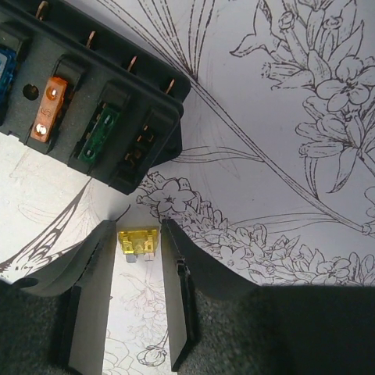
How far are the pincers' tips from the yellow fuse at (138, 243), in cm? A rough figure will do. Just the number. 1
